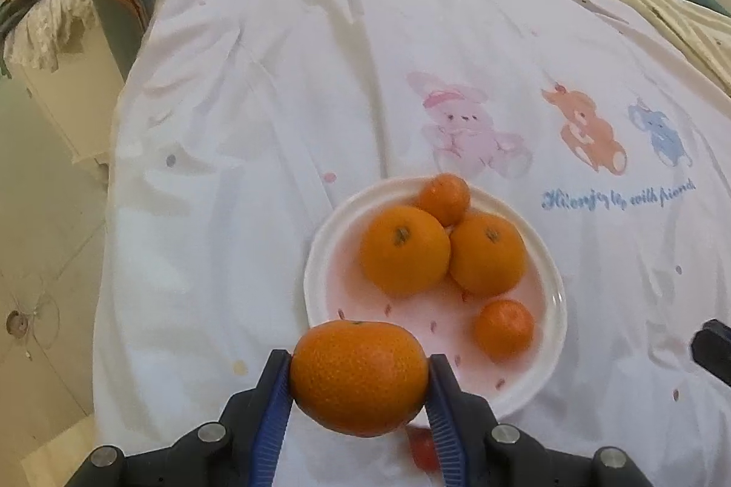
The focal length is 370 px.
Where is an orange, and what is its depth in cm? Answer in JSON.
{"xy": [360, 378], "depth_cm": 9.9}
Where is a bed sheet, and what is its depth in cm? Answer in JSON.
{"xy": [309, 63], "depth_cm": 36.6}
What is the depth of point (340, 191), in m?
0.30
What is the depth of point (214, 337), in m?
0.23
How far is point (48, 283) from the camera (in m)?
0.75
